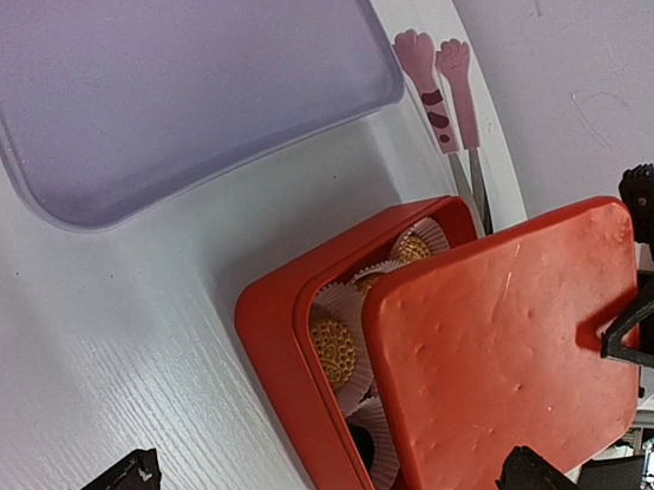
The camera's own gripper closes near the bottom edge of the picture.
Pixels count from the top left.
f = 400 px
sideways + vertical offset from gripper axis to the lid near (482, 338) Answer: right by 0.076 m, down by 0.025 m
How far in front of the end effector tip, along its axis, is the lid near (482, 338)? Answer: 0.098 m
